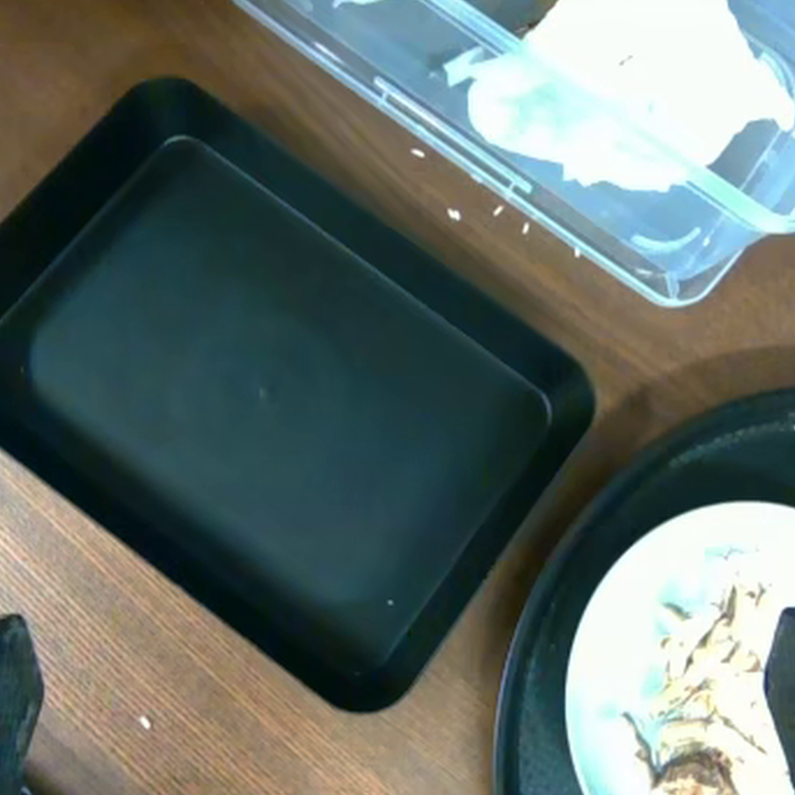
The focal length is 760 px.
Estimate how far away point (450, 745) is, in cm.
34.9
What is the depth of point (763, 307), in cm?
41.1
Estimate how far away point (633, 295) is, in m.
0.405
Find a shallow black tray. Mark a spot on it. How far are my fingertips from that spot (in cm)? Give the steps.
Where the fingertips would meet: at (402, 652), depth ≈ 9.5 cm
Shallow black tray: at (302, 418), depth ≈ 37.4 cm
Forward = object depth - fingertip depth = 37.4 - 9.5 = 27.9 cm
Right of the fingertips ≈ -5.2 cm
Down from the fingertips ≈ -1.8 cm
Total distance = √(forward² + right² + down²) = √(27.9² + (-5.2)² + (-1.8)²) = 28.4 cm
